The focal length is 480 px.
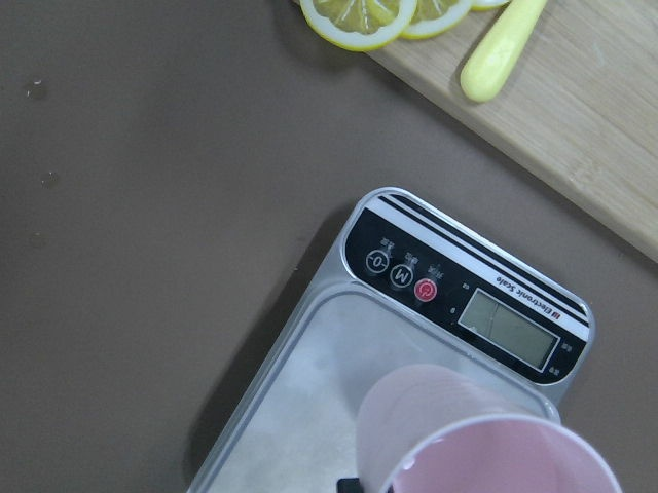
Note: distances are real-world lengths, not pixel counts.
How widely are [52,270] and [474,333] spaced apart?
0.719 feet

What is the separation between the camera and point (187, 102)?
248 millimetres

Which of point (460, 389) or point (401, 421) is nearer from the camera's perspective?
point (401, 421)

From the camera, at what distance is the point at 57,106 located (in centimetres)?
24.1

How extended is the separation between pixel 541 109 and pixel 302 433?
0.21 metres

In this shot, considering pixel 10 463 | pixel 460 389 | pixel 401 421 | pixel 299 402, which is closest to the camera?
pixel 401 421

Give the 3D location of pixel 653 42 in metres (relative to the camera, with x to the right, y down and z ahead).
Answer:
(0.178, -0.114, 0.261)

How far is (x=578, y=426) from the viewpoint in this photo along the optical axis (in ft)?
0.91

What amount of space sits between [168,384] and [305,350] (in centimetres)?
8.3

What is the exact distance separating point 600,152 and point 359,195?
0.439 ft

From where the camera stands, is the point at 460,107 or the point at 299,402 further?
the point at 460,107

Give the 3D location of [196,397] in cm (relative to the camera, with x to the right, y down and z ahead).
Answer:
(-7.0, 7.9, 25.4)

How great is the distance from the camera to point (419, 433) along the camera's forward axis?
0.16 metres

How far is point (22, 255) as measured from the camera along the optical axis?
0.793 ft

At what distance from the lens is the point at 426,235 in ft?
0.80

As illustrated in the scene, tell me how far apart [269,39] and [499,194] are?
0.15m

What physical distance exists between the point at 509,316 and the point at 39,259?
0.800ft

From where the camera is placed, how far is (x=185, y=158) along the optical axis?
249mm

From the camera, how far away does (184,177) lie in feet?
0.82

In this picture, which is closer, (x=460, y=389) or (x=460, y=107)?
(x=460, y=389)

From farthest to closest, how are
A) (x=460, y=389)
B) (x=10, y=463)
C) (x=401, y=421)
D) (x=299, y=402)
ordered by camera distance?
(x=10, y=463)
(x=299, y=402)
(x=460, y=389)
(x=401, y=421)

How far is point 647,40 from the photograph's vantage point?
0.26 metres

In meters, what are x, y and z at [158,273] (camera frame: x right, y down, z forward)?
(-0.089, 0.013, 0.249)
